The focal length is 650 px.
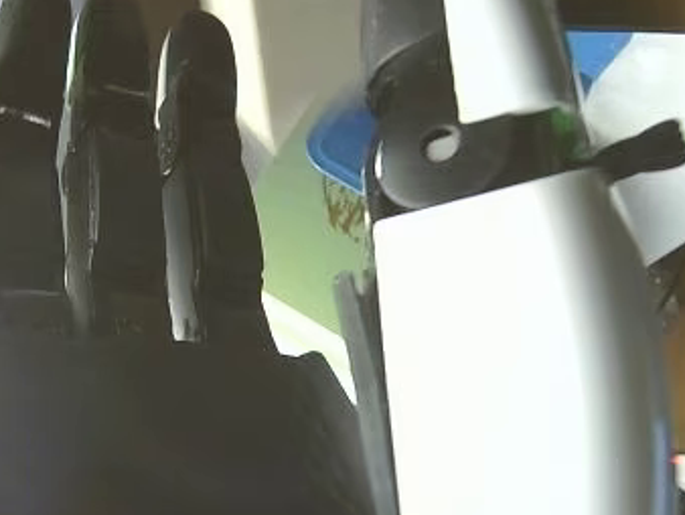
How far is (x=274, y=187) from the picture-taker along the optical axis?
396 mm

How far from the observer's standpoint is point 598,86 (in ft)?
1.506

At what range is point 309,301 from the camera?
38.6cm

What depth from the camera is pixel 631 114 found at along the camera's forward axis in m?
0.476
